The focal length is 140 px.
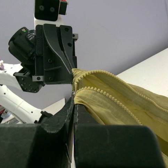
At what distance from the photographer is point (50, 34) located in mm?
216

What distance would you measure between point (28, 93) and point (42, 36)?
2.196 feet

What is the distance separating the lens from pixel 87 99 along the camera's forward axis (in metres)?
0.132

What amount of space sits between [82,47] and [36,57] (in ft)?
1.742

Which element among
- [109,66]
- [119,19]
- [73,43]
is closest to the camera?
[73,43]

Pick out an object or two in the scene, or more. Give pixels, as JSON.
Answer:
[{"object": "jacket", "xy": [133, 105]}]

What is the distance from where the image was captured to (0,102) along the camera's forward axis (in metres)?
0.484

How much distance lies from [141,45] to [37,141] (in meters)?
0.848

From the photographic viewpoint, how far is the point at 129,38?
748 millimetres

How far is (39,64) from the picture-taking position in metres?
0.234

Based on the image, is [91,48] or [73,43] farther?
[91,48]

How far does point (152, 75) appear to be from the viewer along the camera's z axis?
64.1 cm

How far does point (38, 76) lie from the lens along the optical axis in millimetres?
230

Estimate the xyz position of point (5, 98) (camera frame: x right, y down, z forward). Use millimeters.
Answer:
(-283, 53, 483)

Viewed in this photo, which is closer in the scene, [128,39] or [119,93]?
[119,93]

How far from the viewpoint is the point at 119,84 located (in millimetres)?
166

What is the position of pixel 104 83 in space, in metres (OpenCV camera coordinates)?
(0.024, 0.000, 0.165)

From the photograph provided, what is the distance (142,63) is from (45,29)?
25.71 inches
